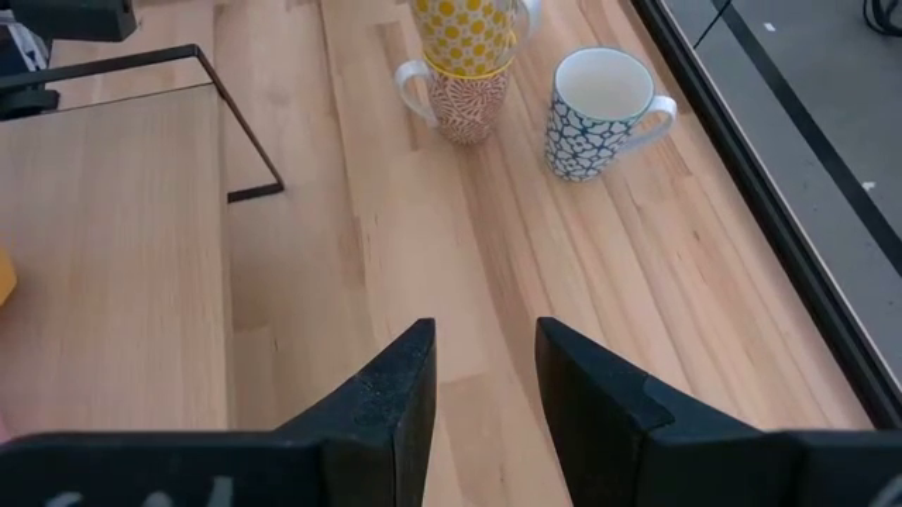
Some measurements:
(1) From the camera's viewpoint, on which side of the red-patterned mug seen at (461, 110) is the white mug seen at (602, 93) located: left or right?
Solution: Right.
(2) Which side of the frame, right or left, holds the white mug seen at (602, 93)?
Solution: Right.
